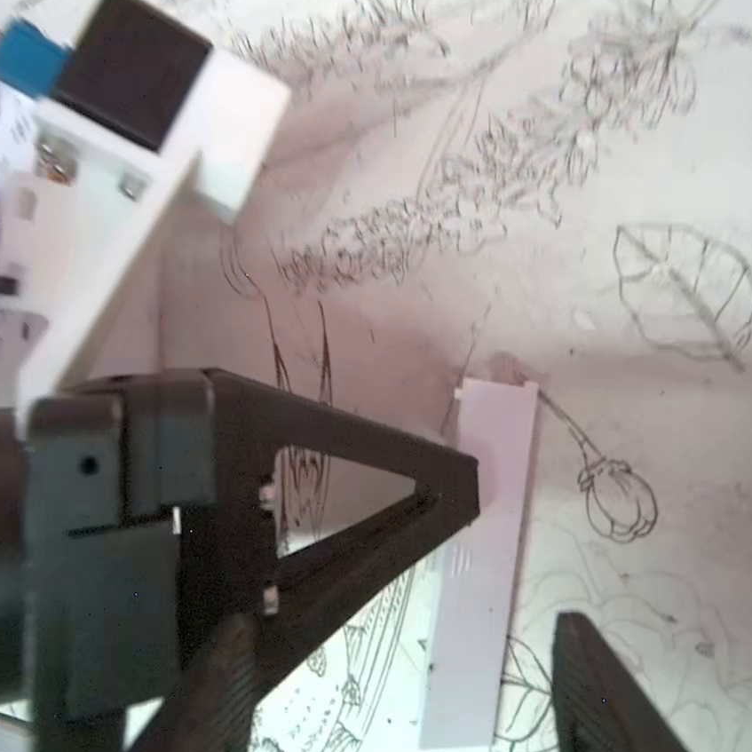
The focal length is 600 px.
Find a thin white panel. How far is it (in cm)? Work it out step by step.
Pixel: (476, 573)
Endpoints: (441, 561), (520, 570)
Span in pixels = √((520 - 441)² + (570 - 561)²) = 80 px
True span ≈ 2.5 cm
Distance = focal length × true span / span in pixels = 600 × 2.5 / 80 = 18.8 cm
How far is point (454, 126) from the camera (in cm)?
21.4
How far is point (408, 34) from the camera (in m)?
0.230
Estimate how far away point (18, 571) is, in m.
0.106
